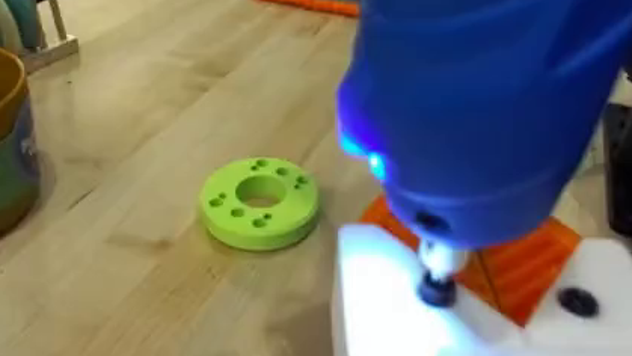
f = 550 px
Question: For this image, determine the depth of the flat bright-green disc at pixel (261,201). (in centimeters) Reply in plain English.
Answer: From where the picture was taken, the flat bright-green disc at pixel (261,201) is about 42.4 centimeters away.

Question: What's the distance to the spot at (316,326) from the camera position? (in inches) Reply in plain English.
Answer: From the viewpoint of this photo, the spot at (316,326) is 13.4 inches away.

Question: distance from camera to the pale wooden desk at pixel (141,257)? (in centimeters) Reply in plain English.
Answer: The range from the camera to the pale wooden desk at pixel (141,257) is 37.8 centimeters.

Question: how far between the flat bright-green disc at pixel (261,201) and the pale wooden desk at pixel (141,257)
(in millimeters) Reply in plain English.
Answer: Between the flat bright-green disc at pixel (261,201) and the pale wooden desk at pixel (141,257), the distance is 97 millimeters.

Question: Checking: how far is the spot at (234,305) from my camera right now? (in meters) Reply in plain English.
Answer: The depth of the spot at (234,305) is 0.350 meters.

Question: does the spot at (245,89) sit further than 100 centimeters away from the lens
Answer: no

